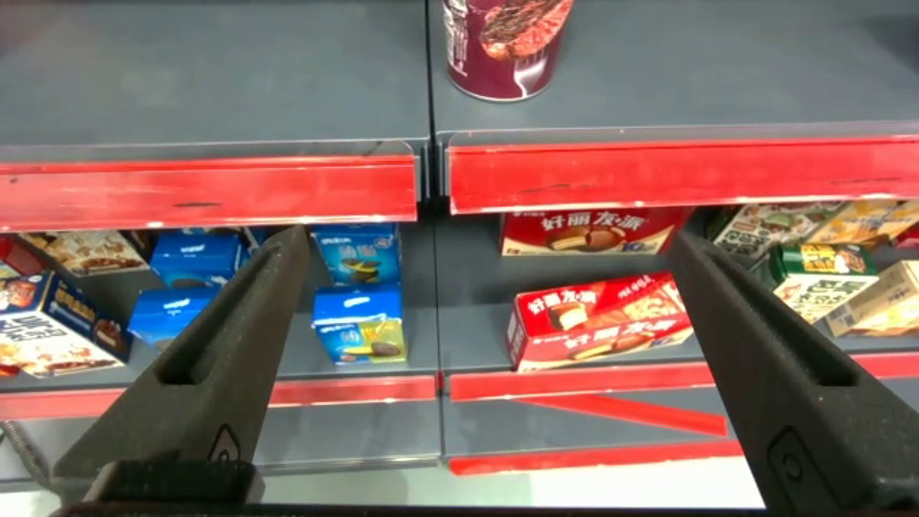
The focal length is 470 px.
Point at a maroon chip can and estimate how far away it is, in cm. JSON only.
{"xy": [503, 30], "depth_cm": 29.0}
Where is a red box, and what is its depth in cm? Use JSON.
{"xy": [579, 323], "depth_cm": 55.5}
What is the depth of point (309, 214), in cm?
30.2
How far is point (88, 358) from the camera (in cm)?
55.1
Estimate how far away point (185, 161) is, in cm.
28.2
